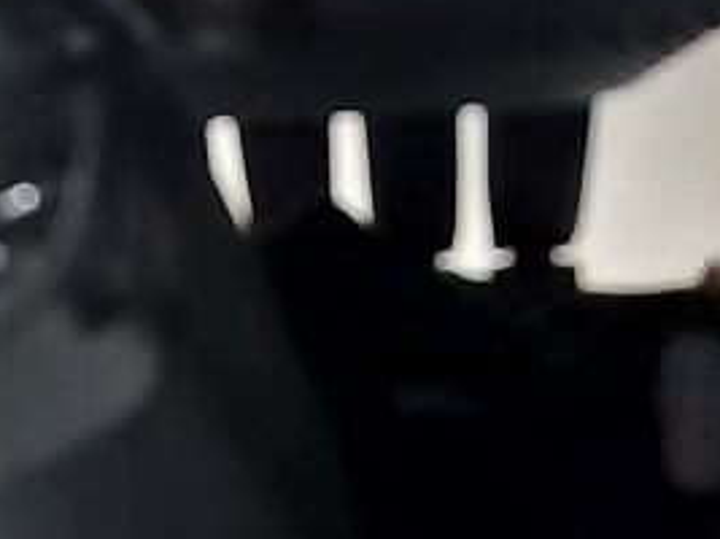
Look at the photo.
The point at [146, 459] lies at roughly 0.071 m from the camera.
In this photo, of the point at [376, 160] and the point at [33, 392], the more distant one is the point at [376, 160].
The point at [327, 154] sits 0.124 m from the camera.
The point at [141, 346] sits 0.066 m from the camera.
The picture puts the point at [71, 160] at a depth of 0.062 m.
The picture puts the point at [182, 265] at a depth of 0.068 m.
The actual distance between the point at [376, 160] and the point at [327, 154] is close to 0.008 m.
